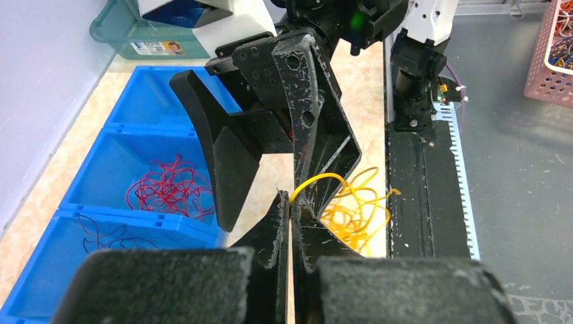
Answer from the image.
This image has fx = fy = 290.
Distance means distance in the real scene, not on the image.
distance between the spot at pixel x=15, y=123 and the spot at pixel x=48, y=106 ... 77mm.
camera depth of the spot at pixel x=87, y=229 ... 460mm.
the spot at pixel x=406, y=180 depth from viewpoint ... 511mm.
the spot at pixel x=125, y=100 observed depth ... 542mm.
the spot at pixel x=92, y=140 z distance from camera ... 649mm.
distance camera to the spot at pixel x=143, y=214 ... 414mm.
